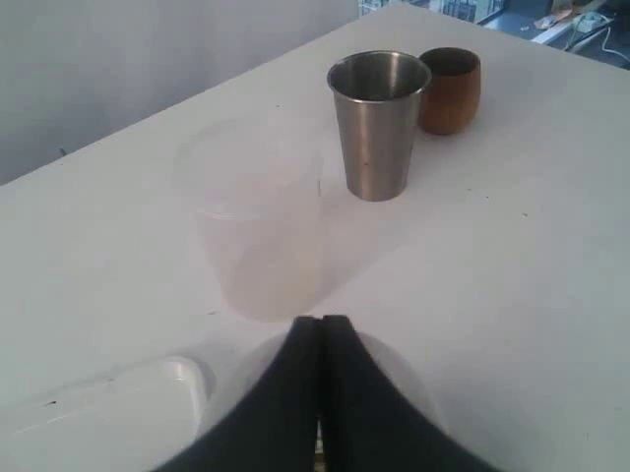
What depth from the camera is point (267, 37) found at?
768mm

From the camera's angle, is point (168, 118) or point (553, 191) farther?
point (168, 118)

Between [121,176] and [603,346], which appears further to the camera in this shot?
[121,176]

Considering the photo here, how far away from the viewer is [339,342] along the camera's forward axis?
0.327 ft

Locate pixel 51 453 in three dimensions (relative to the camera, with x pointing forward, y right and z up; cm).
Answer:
(33.3, -17.8, -16.3)

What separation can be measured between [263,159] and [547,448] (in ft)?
0.881

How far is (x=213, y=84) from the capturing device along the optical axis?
29.19 inches

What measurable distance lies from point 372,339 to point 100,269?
0.857 ft

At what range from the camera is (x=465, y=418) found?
1.057 feet

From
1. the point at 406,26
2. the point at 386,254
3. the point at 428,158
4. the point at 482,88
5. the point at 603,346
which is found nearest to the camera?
the point at 603,346

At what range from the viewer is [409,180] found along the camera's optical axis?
50.6cm

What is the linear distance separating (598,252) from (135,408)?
38.9 cm

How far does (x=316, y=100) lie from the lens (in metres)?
0.645

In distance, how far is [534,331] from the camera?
1.194 ft

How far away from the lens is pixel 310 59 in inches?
29.03

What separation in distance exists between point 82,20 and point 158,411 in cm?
46.4

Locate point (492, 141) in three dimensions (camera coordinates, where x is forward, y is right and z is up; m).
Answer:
(0.543, 0.200, 0.082)

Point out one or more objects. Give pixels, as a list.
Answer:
- cap (406,386)
